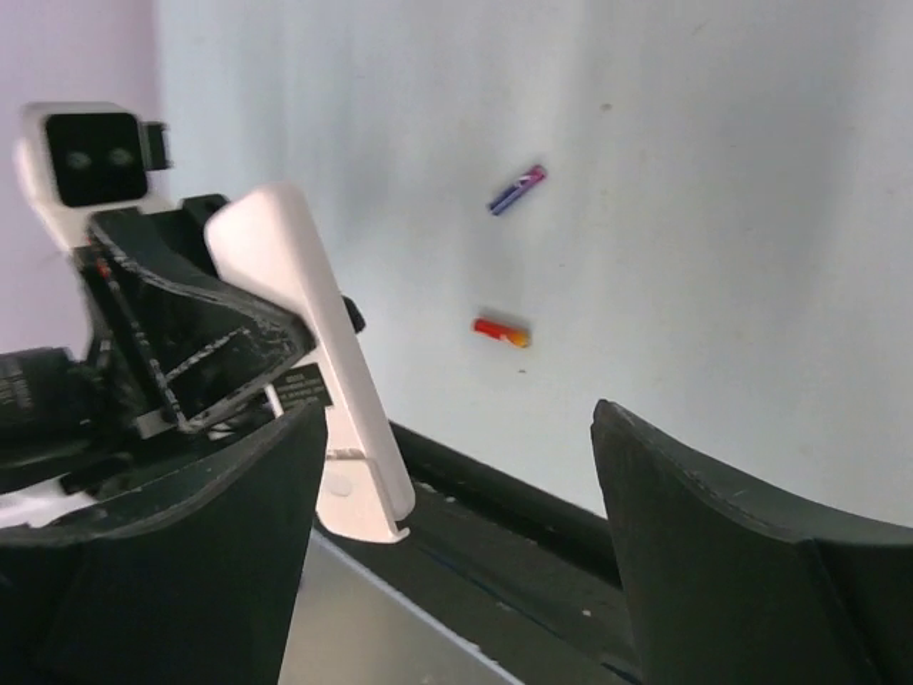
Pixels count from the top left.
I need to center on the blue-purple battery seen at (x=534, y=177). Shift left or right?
right
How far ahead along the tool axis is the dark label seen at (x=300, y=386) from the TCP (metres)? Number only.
0.040
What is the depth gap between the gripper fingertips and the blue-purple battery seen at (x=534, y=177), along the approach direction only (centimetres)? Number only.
21.8
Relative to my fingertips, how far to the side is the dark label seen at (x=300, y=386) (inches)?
left: 2.4
